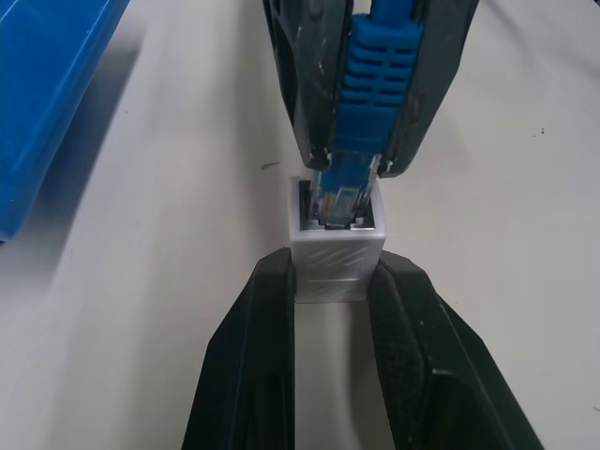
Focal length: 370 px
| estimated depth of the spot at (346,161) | 2.6 inches |
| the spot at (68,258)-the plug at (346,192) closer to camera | the plug at (346,192) |
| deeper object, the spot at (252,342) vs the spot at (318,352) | the spot at (318,352) |
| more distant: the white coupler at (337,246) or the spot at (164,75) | the spot at (164,75) |
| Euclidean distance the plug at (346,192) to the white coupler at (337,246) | 0.5 inches |
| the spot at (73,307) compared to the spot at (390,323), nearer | the spot at (390,323) |
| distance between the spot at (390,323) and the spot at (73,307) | 3.4 inches |
